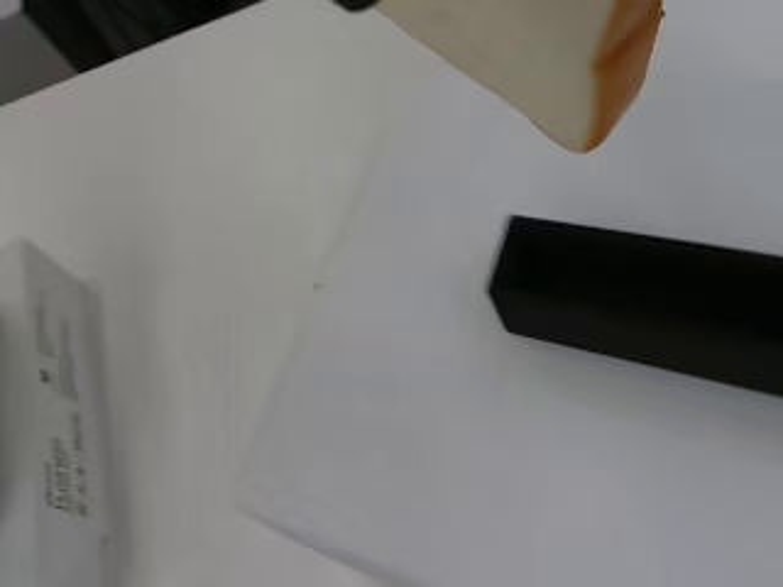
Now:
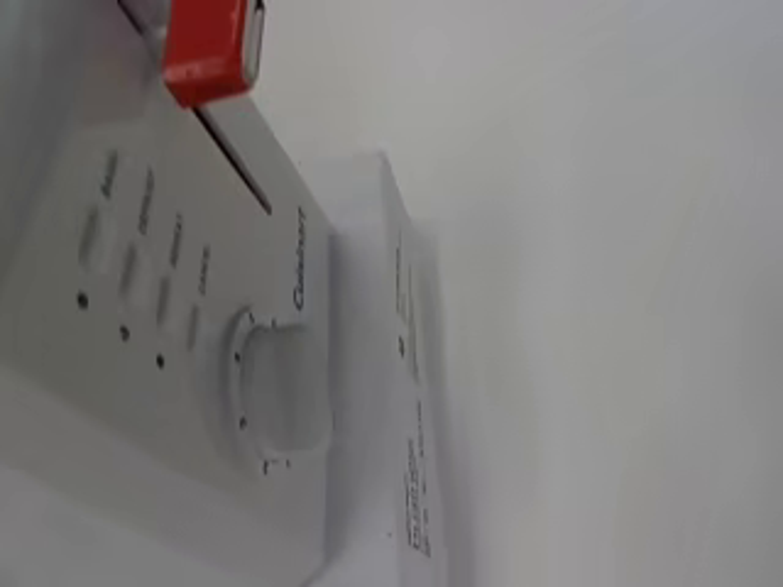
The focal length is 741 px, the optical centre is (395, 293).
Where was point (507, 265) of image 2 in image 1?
[147, 298]
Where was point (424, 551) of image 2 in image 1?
[75, 511]
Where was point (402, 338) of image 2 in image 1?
[47, 371]
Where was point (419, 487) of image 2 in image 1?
[71, 471]
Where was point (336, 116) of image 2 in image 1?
[25, 216]
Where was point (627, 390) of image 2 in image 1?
[222, 363]
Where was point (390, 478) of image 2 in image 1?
[28, 466]
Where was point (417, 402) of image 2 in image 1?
[70, 413]
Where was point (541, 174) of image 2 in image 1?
[168, 225]
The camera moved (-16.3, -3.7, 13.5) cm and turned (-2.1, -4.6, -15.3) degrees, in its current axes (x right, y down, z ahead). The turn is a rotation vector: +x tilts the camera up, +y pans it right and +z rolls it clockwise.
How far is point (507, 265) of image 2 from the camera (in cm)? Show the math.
In image 1: (147, 298)
Lens distortion: small
Without the rotation = (147, 298) rotated by (2.1, 4.6, 15.3) degrees = (221, 215)
Parallax in x = 221 − 507 = -286 px
Pixels from centre = 221 − 395 = -174 px
Depth = (focal length × move right − pixels from centre × move ahead) ÷ parallax = (741 × (-16.3) − (-174) × 13.5) ÷ (-286) = (-12078.3 − (-2349)) ÷ (-286) = -9729.3 ÷ (-286) = 34.0 cm
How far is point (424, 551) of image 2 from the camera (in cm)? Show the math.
In image 1: (75, 511)
Lens distortion: small
Without the rotation = (75, 511) rotated by (2.1, 4.6, 15.3) degrees = (105, 395)
Parallax in x = 105 − 424 = -319 px
Pixels from centre = 105 − 395 = -290 px
Depth = (focal length × move right − pixels from centre × move ahead) ÷ parallax = (741 × (-16.3) − (-290) × 13.5) ÷ (-319) = (-12078.3 − (-3915)) ÷ (-319) = -8163.3 ÷ (-319) = 25.6 cm
